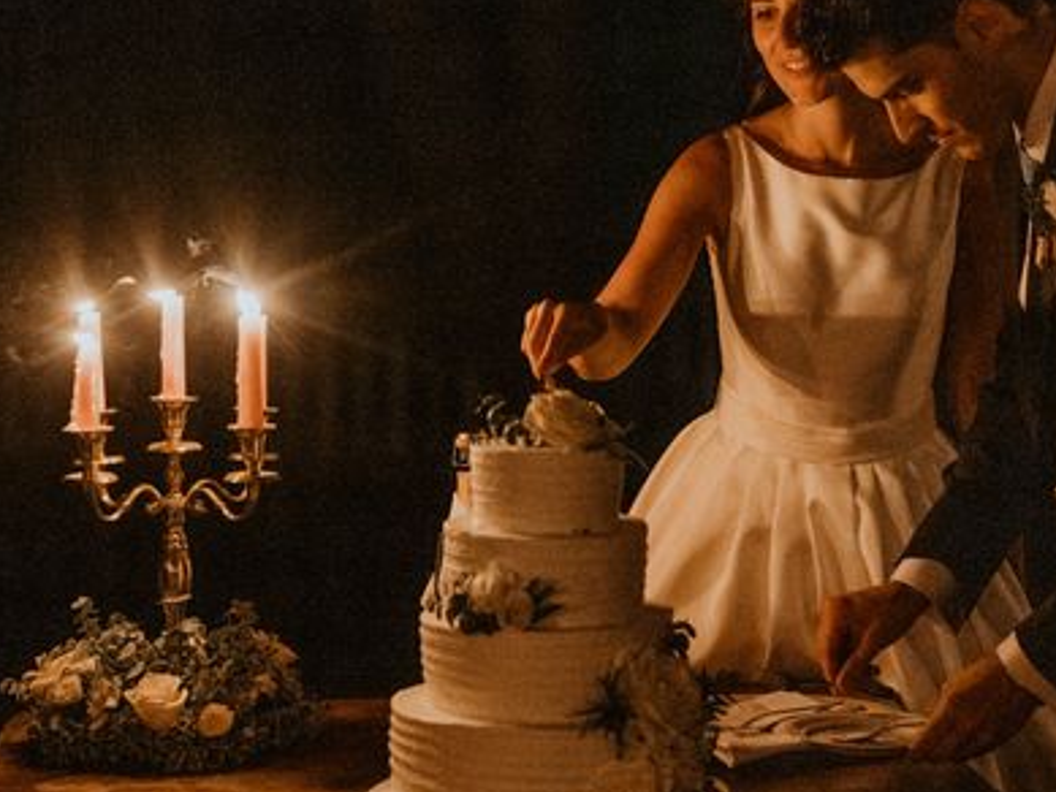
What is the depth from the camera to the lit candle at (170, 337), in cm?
312.1
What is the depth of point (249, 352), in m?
3.09
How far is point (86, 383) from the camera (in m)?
3.05
